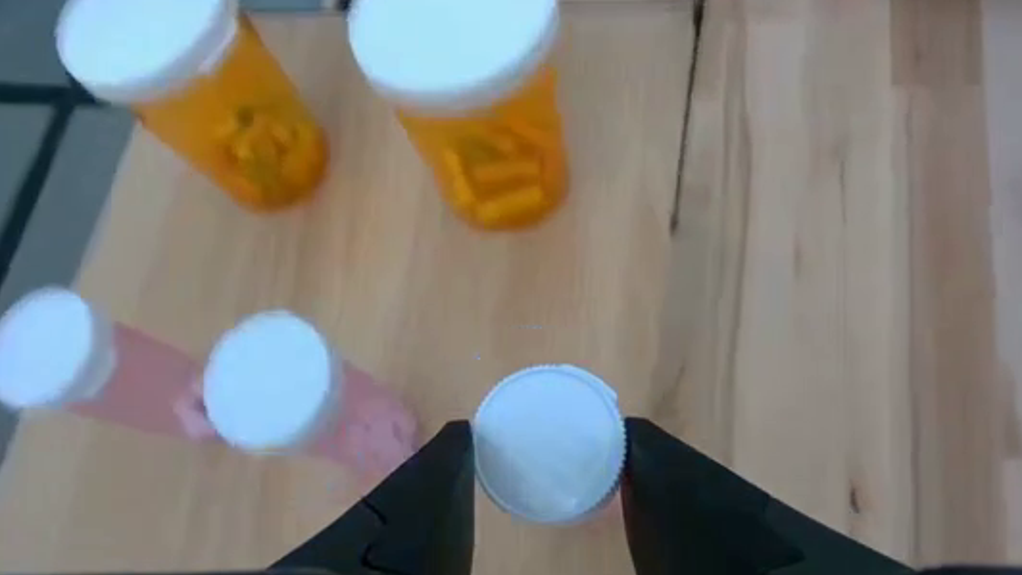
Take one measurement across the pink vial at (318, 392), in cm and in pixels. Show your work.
Physical span ~ 2.2 cm
Edges: (269, 452), (345, 360)
Apparent span = sqrt((345 - 269)**2 + (452 - 360)**2) = 119 px
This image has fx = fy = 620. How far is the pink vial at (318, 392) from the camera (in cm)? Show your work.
Distance = focal length * physical span / apparent span = 620 * 2.2 / 119 = 11.5 cm
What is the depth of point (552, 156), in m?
0.169
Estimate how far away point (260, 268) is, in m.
0.198
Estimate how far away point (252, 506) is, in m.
0.174
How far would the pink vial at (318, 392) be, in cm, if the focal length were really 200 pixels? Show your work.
Distance = focal length * physical span / apparent span = 200 * 2.2 / 119 = 3.7 cm
